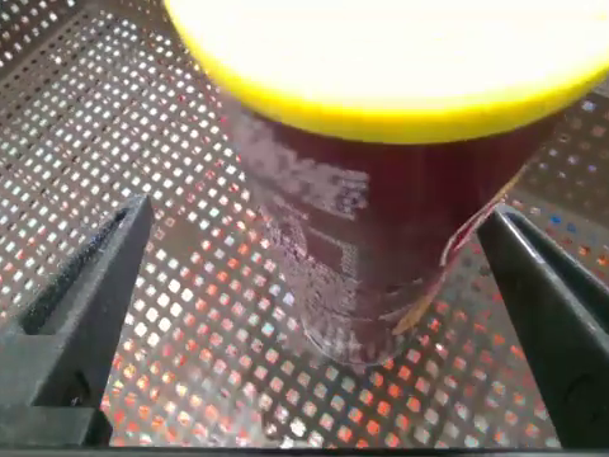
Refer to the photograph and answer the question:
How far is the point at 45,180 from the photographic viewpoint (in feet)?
0.922

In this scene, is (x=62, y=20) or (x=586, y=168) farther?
(x=62, y=20)

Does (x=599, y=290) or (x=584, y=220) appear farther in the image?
(x=584, y=220)

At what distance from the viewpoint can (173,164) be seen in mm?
279

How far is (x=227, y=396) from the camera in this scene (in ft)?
0.722

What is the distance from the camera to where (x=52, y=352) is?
0.071 metres

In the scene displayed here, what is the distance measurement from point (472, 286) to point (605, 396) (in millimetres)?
163

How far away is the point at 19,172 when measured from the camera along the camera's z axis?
0.287 m

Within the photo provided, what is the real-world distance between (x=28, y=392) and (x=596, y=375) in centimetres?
10.1

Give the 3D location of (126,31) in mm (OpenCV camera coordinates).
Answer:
(-143, -158, 325)

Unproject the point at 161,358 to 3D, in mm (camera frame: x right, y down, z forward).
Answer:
(-81, 74, 229)

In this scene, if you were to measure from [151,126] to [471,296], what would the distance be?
23.8 centimetres

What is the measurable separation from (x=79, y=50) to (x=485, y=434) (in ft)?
1.252

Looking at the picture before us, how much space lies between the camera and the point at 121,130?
29.3cm

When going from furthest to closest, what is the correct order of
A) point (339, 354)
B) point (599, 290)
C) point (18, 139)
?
point (18, 139)
point (339, 354)
point (599, 290)

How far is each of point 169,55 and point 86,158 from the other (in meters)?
0.102

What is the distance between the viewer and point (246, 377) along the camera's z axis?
8.77 inches

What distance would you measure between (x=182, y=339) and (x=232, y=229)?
7.3cm

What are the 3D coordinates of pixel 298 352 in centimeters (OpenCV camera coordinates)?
(-0.3, 6.8, 22.6)

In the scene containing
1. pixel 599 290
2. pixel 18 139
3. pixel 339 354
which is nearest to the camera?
pixel 599 290

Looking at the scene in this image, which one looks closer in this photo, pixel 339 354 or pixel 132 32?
pixel 339 354

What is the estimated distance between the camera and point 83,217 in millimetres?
269

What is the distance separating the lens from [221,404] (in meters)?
0.217
